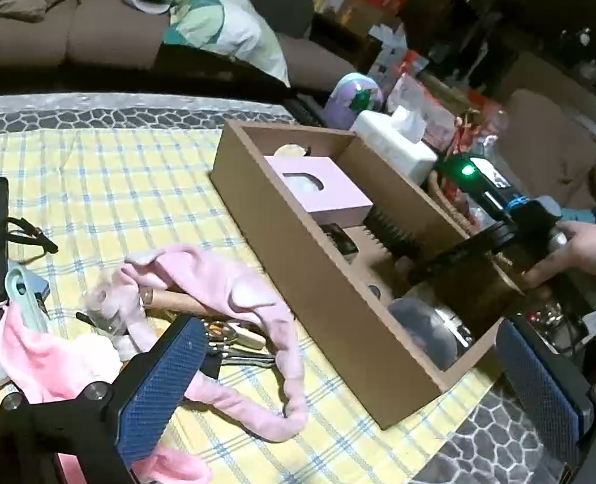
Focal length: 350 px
- How far from the point at (295,257) is the point at (578,402) in inches? Tell me briefly.
- Looks like 11.1 inches.
- please estimate depth for the point at (446,438)
Give it in inches. Answer in a sentence.
- I'd estimate 11.3 inches.
- Need depth of the point at (234,255) from the camera. Give it in inches. Tell me briefly.
- 14.7 inches, roughly.
- depth check: the point at (295,257) vs the point at (409,69), which is farther
Answer in a sentence.
- The point at (409,69) is further.
- depth from camera for the point at (304,0)
Give it in inches. Tell me briefly.
- Around 55.3 inches.
- For this photo, is the point at (578,402) or the point at (342,365) closer to the camera? Answer in a sentence.
- The nearer one is the point at (578,402).
- Report the point-to-point distance between the point at (446,438) and the point at (234,255). Give it in inches. Tell me briefly.
- Around 11.5 inches.
